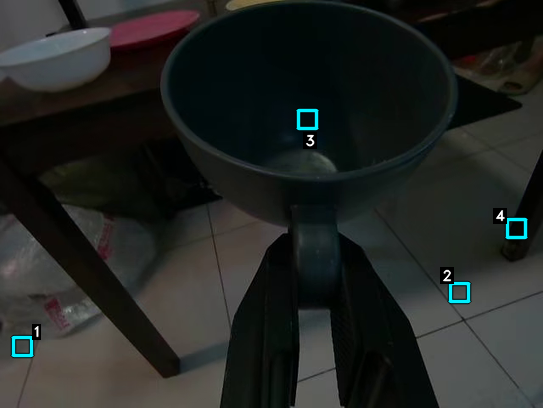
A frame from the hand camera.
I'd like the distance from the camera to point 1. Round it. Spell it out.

ninety-four centimetres

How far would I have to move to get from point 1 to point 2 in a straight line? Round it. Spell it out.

one hundred seventeen centimetres

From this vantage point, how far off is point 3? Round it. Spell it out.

sixteen centimetres

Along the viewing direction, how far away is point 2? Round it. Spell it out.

eighty-five centimetres

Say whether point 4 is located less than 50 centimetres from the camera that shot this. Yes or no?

no

